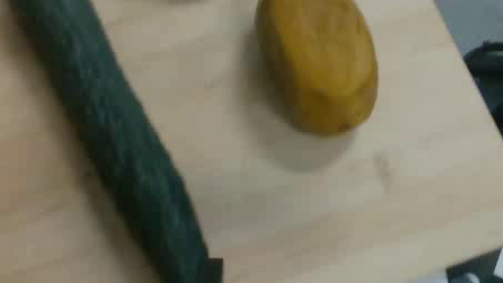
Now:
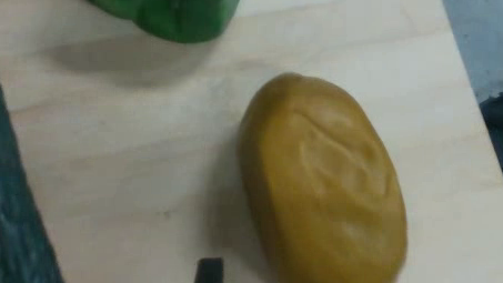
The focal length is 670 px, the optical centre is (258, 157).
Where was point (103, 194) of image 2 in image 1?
[167, 74]
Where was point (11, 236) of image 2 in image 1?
[113, 89]
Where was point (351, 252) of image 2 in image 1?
[338, 69]
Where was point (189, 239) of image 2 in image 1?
[229, 99]
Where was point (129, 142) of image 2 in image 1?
[180, 39]
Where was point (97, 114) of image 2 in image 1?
[155, 23]
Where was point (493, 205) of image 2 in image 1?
[446, 58]
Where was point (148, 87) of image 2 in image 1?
[188, 1]
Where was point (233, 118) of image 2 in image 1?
[251, 16]
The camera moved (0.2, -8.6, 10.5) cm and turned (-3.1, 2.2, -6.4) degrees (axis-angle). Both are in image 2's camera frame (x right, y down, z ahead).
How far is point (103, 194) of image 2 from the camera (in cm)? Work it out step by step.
Match in image 1: (167, 74)
Lens distortion: small
Corrected for the turn = (167, 74) rotated by (3.1, -2.2, 6.4) degrees = (152, 25)
Disparity in y = 25 - 194 = -169 px
Pixels from centre = 25 - 157 = -132 px
Depth = (focal length * move down - pixels from centre * move ahead) / disparity = (670 * (-8.6) - (-132) * 10.5) / (-169) = (-5762 - (-1386)) / (-169) = -4376 / (-169) = 25.9 cm
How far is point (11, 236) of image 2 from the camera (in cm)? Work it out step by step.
Match in image 1: (113, 89)
Lens distortion: small
Corrected for the turn = (113, 89) rotated by (3.1, -2.2, 6.4) degrees = (95, 34)
Disparity in y = 34 - 236 = -202 px
Pixels from centre = 34 - 157 = -123 px
Depth = (focal length * move down - pixels from centre * move ahead) / disparity = (670 * (-8.6) - (-123) * 10.5) / (-202) = (-5762 - (-1291.5)) / (-202) = -4470.5 / (-202) = 22.1 cm
